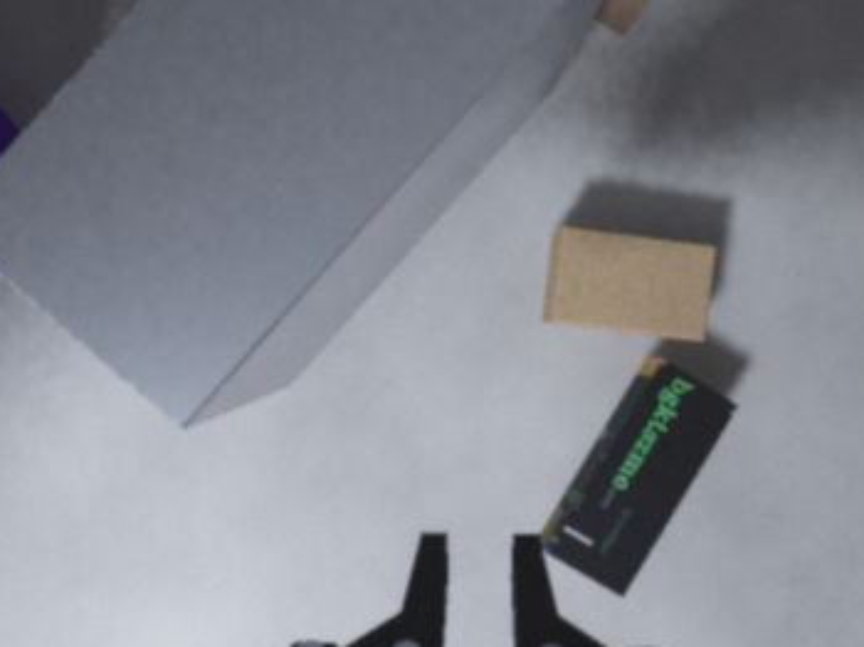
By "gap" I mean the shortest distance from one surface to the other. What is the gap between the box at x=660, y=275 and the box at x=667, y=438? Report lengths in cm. Roughly 0.8 centimetres.
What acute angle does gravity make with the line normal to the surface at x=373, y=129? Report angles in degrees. Roughly 0°.
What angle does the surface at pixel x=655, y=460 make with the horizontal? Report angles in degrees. Roughly 0°.
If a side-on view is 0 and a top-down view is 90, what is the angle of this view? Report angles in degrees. Roughly 89°.
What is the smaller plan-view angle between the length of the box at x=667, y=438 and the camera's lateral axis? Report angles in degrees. Roughly 59°.
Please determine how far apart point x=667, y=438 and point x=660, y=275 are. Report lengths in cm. Roughly 5.6 centimetres.
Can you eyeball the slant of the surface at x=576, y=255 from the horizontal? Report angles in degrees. Roughly 1°.
